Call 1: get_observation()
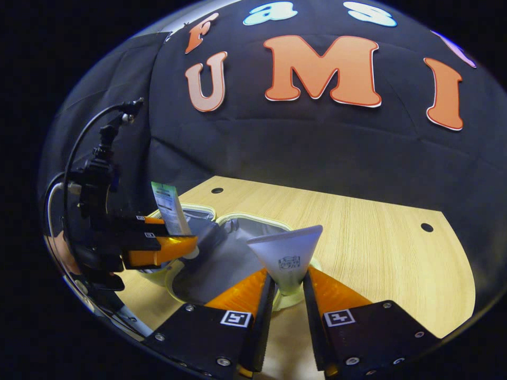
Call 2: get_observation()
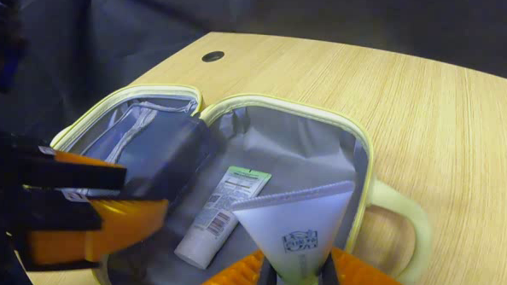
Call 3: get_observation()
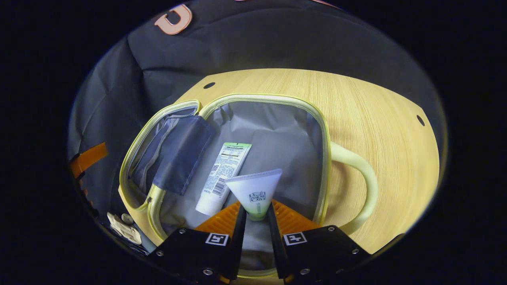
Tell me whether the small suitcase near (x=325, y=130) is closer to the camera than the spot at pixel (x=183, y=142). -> Yes.
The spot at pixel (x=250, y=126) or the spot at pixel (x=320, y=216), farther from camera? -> The spot at pixel (x=250, y=126).
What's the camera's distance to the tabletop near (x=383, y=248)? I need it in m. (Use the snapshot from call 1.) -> 0.321 m.
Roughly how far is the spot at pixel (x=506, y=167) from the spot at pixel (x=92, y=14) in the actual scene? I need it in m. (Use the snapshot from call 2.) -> 1.099 m.
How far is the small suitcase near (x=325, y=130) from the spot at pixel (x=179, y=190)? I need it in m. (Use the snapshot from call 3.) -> 0.240 m.
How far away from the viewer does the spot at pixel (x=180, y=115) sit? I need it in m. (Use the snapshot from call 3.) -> 0.283 m.
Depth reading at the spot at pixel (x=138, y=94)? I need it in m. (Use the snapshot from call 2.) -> 0.418 m.
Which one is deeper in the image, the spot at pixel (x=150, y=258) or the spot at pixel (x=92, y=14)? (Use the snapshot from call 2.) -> The spot at pixel (x=92, y=14).
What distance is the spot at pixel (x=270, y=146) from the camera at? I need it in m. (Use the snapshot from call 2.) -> 0.352 m.
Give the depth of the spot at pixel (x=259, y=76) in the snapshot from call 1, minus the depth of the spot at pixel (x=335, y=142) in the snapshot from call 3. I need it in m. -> 0.249 m.
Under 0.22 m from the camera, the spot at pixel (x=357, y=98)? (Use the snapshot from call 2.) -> No.
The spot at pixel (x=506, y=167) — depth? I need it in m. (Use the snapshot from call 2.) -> 0.246 m.
